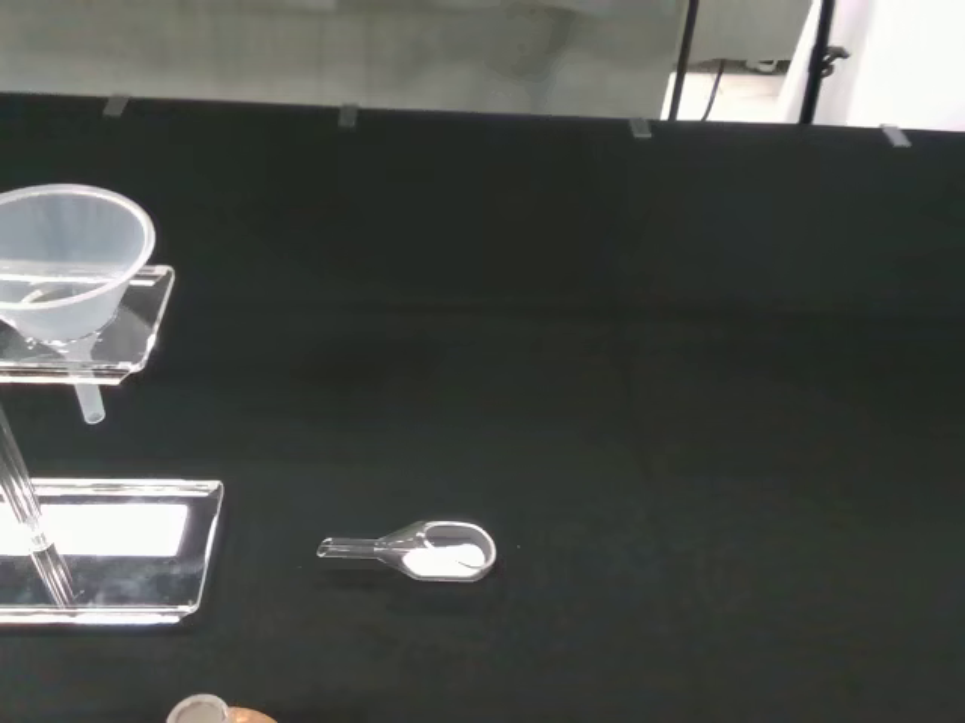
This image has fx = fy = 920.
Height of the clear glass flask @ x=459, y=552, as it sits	1.8 cm
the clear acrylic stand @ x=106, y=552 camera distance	55.0 cm
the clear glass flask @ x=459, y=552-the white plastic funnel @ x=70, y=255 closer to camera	The white plastic funnel
